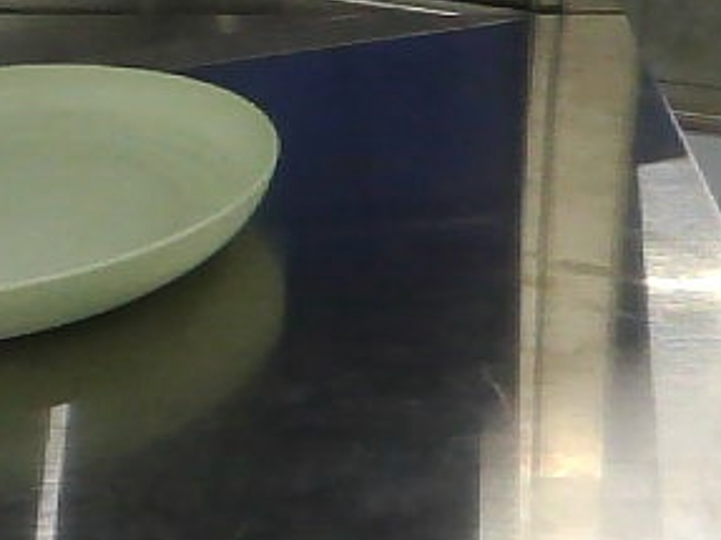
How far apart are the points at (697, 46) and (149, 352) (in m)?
0.51
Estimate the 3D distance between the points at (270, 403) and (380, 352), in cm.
4.4
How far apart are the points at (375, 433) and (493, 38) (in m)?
0.52
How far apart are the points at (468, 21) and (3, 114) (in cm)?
34.8
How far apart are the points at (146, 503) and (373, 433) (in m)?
0.06
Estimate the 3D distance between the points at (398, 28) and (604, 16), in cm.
13.6
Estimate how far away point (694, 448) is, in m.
0.33
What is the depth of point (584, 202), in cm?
76.5
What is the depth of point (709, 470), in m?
0.32
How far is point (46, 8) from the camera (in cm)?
76.4
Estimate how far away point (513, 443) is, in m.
0.33
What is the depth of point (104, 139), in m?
0.53
